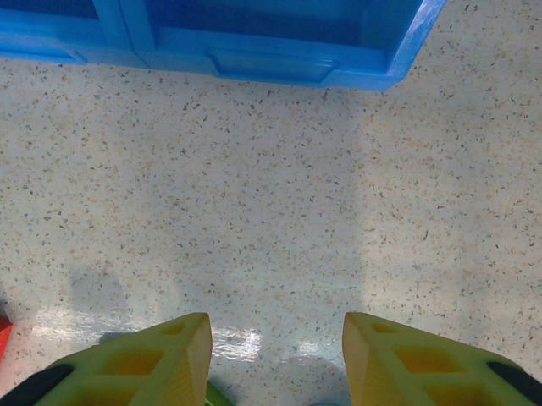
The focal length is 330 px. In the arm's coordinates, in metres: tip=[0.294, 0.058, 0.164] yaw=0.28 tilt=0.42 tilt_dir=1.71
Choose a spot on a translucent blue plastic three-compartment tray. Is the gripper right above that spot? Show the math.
Translucent blue plastic three-compartment tray: pixel (320, 27)
Spot straight below the gripper: (263, 245)
Error right in the picture ≈ 0.042 m
Error up in the picture ≈ 0.156 m
Picture right, in the arm's axes = (cos(yaw), sin(yaw)) = (cos(0.28), sin(0.28)) = (0.961, 0.276)
Picture up, in the arm's axes = (-sin(yaw), cos(yaw)) = (-0.276, 0.961)
Move = error right × picture right + error up × picture up = 0.042 × (0.961, 0.276) + 0.156 × (-0.276, 0.961) = (-0.003, 0.162) m
Goal = tip + move = (0.294, 0.058) + (-0.003, 0.162) = (0.291, 0.220) m
Distance to move = √((-0.003)² + 0.162²) = 0.162 m
Lined up (within 0.02 m)? 0.162 ≥ 0.02, so no
